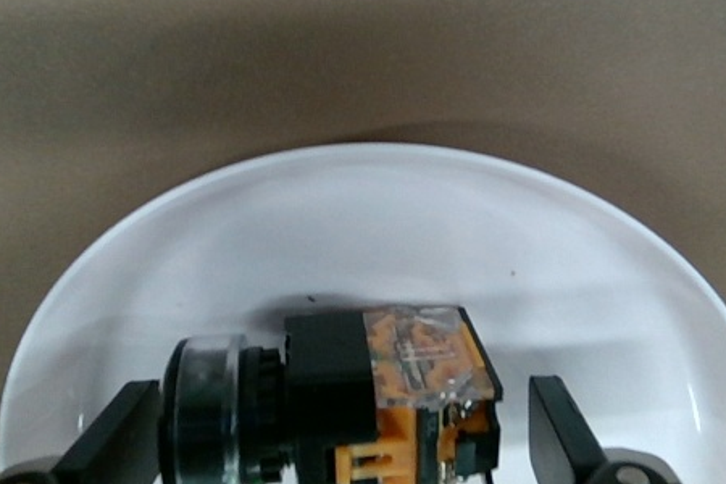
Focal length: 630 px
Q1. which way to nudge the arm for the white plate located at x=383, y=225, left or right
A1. For alignment with the white plate located at x=383, y=225, the direction of travel is right.

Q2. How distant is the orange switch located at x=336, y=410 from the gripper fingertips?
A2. The Euclidean distance from the gripper fingertips to the orange switch located at x=336, y=410 is 46 millimetres.

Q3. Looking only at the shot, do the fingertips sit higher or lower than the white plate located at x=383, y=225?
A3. In the shot, the fingertips appear lower than the white plate located at x=383, y=225.

